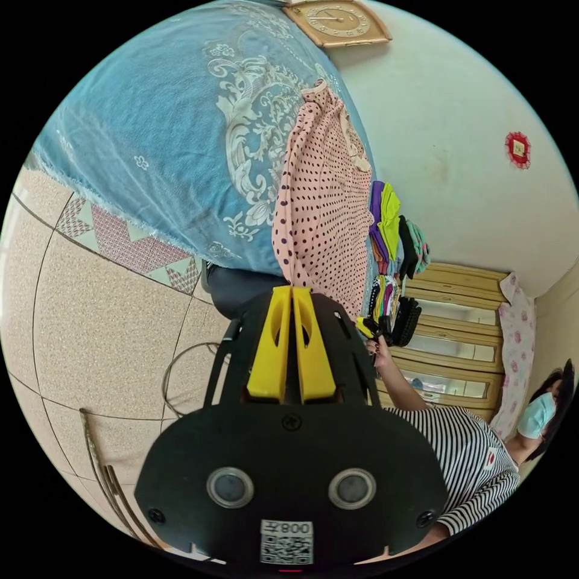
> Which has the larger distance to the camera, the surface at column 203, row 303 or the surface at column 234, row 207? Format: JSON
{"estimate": "surface at column 203, row 303"}
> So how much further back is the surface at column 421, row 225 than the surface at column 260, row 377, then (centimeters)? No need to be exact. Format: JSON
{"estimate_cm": 116}
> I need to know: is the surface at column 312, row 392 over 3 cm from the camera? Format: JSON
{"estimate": true}
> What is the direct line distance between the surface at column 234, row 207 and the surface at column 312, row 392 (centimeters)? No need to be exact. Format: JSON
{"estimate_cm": 22}
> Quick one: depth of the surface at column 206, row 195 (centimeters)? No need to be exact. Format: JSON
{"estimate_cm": 17}
